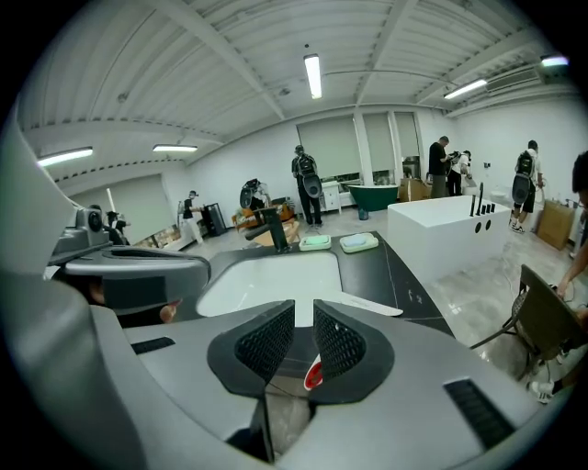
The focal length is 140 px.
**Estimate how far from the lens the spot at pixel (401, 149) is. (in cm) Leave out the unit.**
289

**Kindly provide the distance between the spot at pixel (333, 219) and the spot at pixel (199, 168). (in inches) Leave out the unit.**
177

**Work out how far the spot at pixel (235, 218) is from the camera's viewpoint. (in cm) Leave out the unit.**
368

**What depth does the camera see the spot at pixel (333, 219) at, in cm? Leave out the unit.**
306

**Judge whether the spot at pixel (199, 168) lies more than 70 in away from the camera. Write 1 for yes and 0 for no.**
1

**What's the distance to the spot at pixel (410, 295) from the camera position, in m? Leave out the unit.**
0.23

